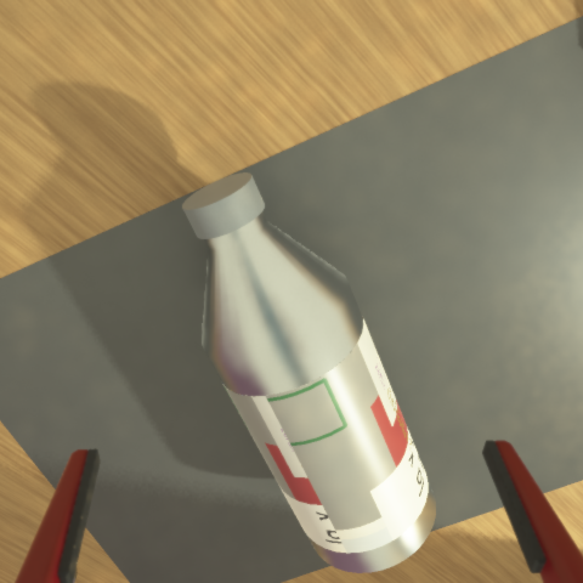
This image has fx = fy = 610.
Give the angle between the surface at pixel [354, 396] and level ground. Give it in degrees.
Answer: Approx. 34°
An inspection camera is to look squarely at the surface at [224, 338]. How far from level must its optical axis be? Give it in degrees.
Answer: Approx. 41°
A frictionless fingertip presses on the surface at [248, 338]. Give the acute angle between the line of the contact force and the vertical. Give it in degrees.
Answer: Approx. 34°
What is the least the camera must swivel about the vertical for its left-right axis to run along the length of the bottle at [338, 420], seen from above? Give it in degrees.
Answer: Approx. 68°
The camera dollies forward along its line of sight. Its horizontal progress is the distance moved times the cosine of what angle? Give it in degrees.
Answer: Approx. 64°
